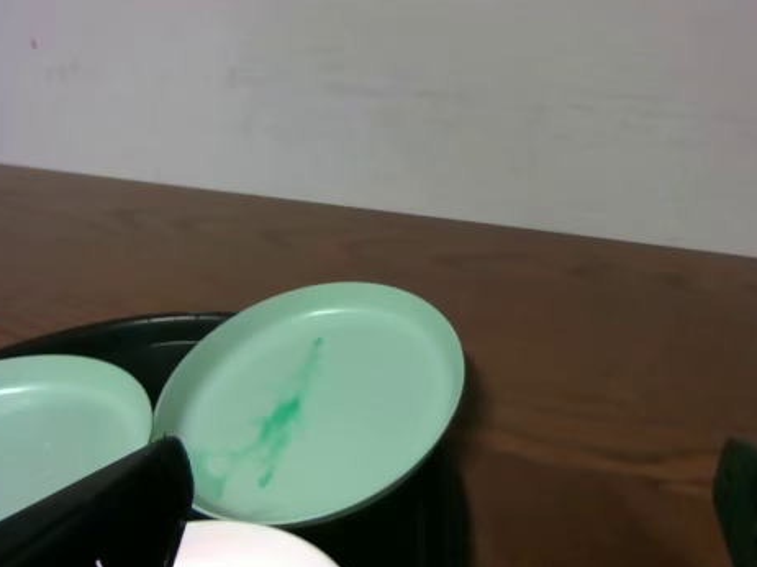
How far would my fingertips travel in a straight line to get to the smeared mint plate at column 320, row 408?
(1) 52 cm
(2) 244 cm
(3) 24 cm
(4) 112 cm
(3)
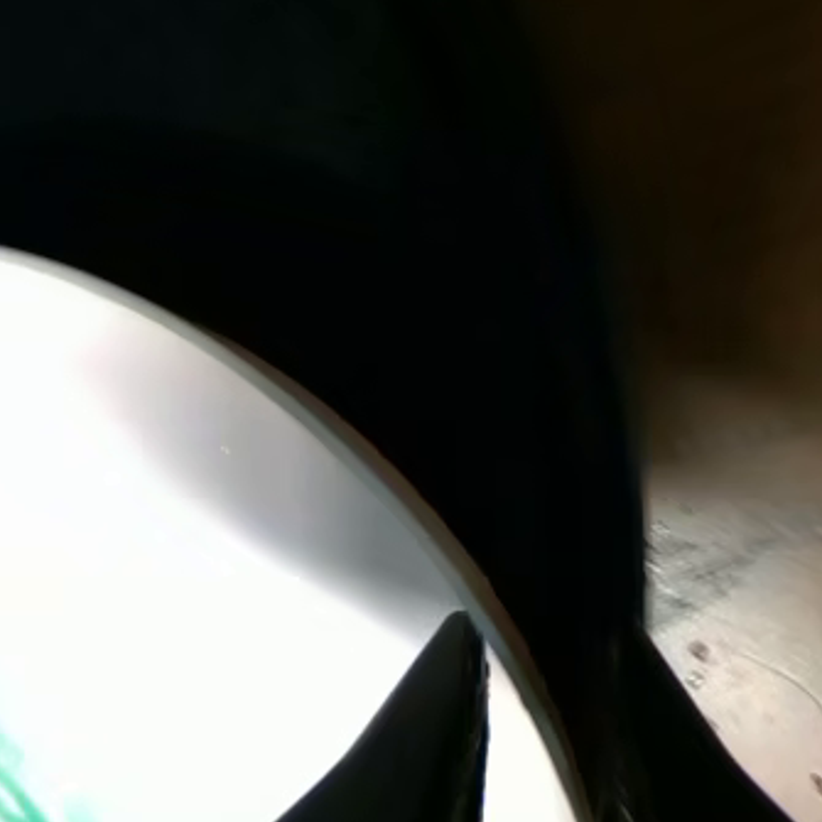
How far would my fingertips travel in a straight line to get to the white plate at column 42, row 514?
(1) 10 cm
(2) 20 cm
(1)
